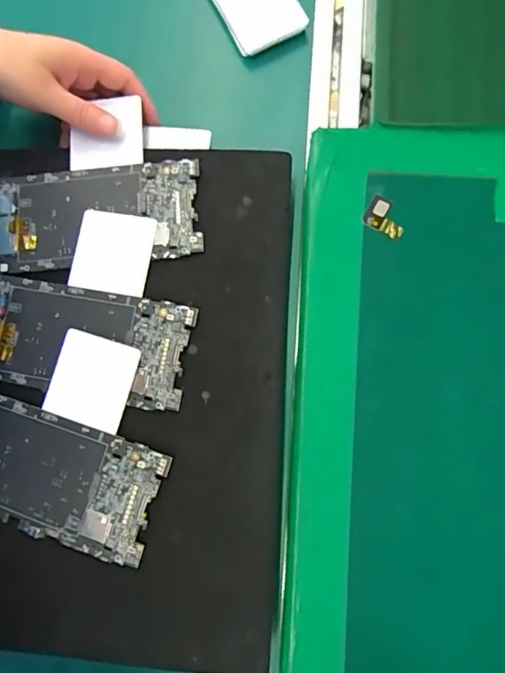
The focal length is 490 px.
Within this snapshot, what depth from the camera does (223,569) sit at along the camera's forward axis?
308 millimetres

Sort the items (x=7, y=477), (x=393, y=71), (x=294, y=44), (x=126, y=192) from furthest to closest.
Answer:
(x=393, y=71), (x=294, y=44), (x=126, y=192), (x=7, y=477)

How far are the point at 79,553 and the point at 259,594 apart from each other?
0.12 meters

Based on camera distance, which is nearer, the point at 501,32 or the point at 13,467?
the point at 13,467

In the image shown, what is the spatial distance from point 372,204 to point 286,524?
231 mm

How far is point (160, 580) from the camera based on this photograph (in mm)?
300

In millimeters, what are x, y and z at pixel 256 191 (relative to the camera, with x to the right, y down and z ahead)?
(2, -104, 350)

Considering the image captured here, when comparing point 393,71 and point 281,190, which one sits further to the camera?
point 393,71

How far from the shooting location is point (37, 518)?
30.4 centimetres

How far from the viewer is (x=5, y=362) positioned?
0.33 m

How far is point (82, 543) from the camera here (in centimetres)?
29.9

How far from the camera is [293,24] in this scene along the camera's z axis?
1.281ft

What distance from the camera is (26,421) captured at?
315 mm

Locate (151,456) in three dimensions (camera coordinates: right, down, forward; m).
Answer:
(-0.064, 0.076, 0.304)

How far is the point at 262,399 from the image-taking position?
1.065 feet

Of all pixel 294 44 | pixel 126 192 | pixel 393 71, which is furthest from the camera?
pixel 393 71

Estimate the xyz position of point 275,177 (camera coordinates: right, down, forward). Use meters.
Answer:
(0.016, -0.115, 0.353)

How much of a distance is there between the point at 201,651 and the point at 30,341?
8.80 inches

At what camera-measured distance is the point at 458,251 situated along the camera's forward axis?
0.35 m

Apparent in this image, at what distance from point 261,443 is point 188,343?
0.08 meters

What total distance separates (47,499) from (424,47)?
0.49 meters

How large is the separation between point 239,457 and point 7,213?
0.794ft
